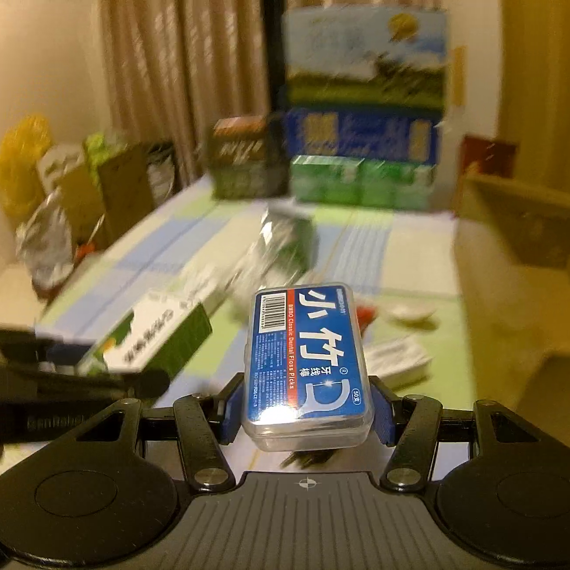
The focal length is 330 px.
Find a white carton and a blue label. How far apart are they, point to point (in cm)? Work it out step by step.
White carton: at (400, 359), depth: about 27.3 cm
Blue label: at (308, 364), depth: about 12.4 cm
Difference in the image plane: about 8.4 cm
Depth difference = 27.3 - 12.4 = 14.9 cm
Straight-line distance = sqrt(difference in the image plane^2 + depth difference^2) = sqrt(8.4^2 + 14.9^2) = 17.1 cm
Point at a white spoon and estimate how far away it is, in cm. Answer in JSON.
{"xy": [411, 311], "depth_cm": 34.6}
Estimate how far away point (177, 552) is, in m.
0.036
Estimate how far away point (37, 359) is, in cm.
16.6
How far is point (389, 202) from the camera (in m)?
0.563
